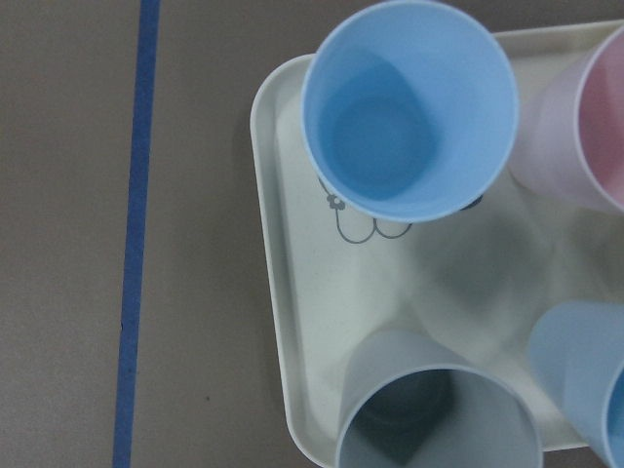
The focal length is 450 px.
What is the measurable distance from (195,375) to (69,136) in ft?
0.47

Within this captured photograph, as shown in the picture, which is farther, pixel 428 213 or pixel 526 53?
pixel 526 53

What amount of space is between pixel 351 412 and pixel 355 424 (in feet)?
0.25

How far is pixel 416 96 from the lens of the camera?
222 mm

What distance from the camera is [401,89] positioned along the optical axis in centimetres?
22.4

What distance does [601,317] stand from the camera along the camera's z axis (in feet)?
0.67

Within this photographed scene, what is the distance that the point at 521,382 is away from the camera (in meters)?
0.25

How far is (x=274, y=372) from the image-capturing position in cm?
24.8

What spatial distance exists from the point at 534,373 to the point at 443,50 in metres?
0.17

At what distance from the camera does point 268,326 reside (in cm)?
24.6

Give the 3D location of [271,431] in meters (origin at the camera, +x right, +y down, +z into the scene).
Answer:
(-0.023, 0.108, 0.250)

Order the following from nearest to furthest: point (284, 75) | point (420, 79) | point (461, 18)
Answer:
point (461, 18) < point (420, 79) < point (284, 75)

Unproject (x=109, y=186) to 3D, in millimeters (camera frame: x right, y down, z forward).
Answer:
(-107, -26, 239)

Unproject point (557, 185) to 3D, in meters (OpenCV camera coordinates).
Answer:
(0.102, -0.021, 0.189)

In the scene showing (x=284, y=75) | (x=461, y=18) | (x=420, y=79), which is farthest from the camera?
(x=284, y=75)

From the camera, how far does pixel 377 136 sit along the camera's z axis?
0.776 feet

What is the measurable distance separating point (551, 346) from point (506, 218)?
68mm

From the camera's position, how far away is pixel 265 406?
0.25 metres

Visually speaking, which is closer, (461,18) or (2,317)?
(461,18)

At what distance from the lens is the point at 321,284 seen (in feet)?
0.80

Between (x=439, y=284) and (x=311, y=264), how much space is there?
0.229 feet

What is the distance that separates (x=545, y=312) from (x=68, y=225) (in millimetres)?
261

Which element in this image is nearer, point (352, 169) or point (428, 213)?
point (428, 213)
